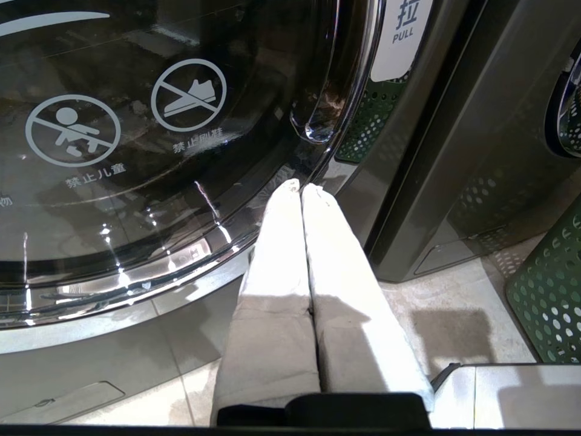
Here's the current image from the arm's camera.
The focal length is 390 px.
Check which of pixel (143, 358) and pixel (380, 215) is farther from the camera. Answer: Of pixel (143, 358) and pixel (380, 215), the one sitting further away is pixel (380, 215).
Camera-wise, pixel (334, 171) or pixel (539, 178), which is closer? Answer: Between pixel (539, 178) and pixel (334, 171), the nearer to the camera turns out to be pixel (334, 171).
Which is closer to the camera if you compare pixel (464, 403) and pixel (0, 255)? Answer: Of pixel (464, 403) and pixel (0, 255), the shallower in depth is pixel (0, 255).
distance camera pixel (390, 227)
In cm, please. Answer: The depth of pixel (390, 227) is 65.8 cm.
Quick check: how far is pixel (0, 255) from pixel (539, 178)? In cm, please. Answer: Between pixel (0, 255) and pixel (539, 178), the distance is 66.8 cm.
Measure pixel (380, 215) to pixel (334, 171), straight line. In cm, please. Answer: The 3D distance between pixel (380, 215) and pixel (334, 171) comes to 27.5 cm.
